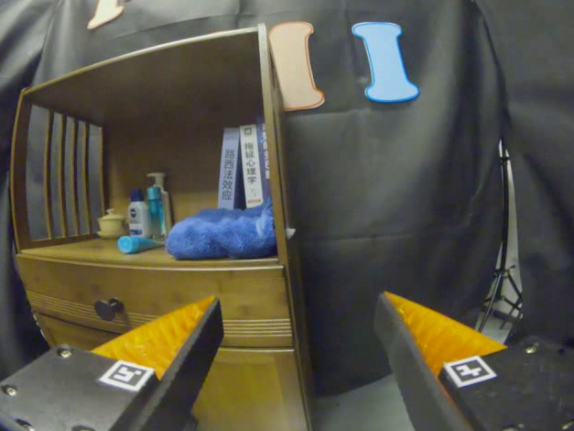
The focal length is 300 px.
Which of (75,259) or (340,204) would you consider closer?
(75,259)

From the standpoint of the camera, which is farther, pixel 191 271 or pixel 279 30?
pixel 279 30

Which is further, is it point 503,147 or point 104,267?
point 503,147

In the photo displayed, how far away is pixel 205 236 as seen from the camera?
39.7 cm

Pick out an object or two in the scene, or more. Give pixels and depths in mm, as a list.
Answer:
- wooden cabinet [168, 248]: 409 mm

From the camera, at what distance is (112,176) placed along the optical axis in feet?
2.570

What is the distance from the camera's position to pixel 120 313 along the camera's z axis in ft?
1.339

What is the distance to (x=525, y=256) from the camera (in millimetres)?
740

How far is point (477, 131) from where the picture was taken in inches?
29.31

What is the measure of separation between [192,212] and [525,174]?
39.26 inches

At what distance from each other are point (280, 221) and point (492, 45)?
3.363ft

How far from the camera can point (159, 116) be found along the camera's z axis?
0.741 metres

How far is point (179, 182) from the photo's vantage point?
2.544ft

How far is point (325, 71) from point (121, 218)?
2.373 ft

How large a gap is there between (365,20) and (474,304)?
45.69 inches

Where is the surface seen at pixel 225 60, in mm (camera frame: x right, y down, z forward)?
(-119, -322, 476)

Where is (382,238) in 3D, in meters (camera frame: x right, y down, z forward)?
(0.252, 0.075, 0.771)

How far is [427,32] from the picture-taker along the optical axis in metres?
0.714
